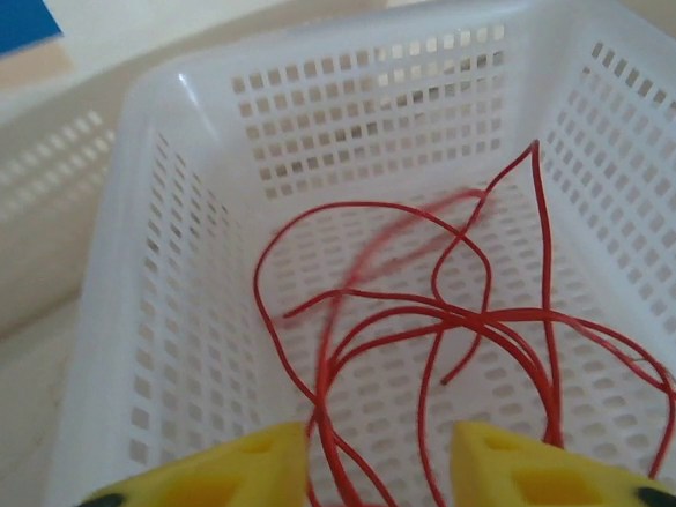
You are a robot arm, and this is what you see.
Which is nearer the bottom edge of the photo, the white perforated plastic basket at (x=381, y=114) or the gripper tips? The gripper tips
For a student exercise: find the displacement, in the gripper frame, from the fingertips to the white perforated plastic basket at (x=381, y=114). Right 4 mm, then up 40 mm, then forward 230 mm
